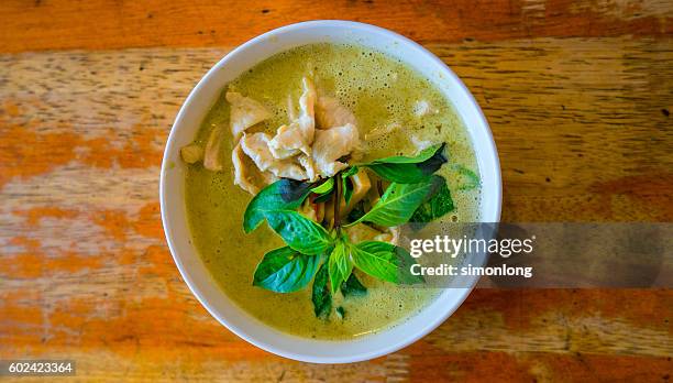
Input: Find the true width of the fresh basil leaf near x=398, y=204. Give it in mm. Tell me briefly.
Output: Something like 19 mm.
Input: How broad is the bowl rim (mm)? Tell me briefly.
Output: Maybe 166 mm.
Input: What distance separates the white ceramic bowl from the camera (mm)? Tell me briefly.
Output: Looks like 483 mm.
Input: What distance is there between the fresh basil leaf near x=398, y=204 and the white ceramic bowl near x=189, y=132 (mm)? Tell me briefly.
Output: About 116 mm.
